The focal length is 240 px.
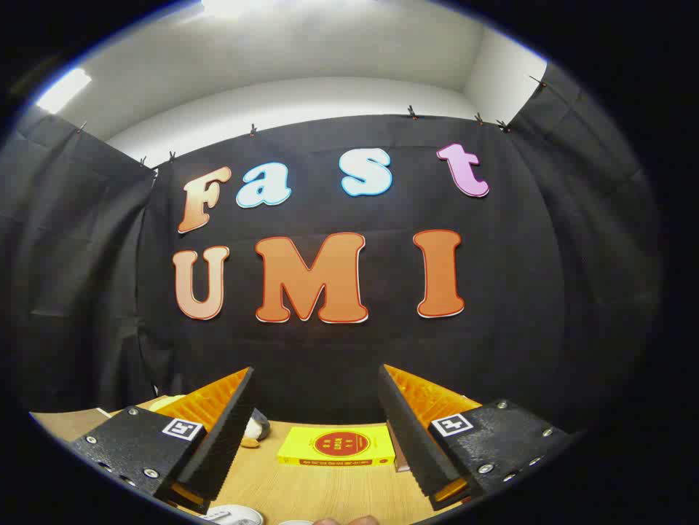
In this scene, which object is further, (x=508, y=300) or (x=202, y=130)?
(x=202, y=130)

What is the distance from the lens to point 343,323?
28.42 inches

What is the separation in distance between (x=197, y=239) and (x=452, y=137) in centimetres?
122.1

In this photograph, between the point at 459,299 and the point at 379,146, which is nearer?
the point at 459,299

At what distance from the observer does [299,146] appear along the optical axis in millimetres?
906

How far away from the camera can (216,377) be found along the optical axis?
0.712 metres

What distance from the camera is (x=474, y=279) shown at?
28.14 inches

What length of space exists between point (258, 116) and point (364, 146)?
0.666 metres

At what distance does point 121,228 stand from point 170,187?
37.5cm

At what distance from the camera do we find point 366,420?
0.627 m

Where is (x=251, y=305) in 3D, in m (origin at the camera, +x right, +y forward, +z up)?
(-0.335, 0.762, -0.172)

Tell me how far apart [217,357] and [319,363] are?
0.402 metres

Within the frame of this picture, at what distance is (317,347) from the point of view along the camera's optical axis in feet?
2.329

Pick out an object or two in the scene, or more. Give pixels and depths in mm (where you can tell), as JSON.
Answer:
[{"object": "black cloth wall", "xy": [352, 351], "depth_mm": 698}, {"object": "wooden table", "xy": [308, 492]}]

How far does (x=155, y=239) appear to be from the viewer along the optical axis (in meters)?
0.855

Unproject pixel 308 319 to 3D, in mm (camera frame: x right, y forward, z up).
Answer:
(-128, 735, -207)

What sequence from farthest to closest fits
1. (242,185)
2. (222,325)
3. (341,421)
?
(242,185)
(222,325)
(341,421)

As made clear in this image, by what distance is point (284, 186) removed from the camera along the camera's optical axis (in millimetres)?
861
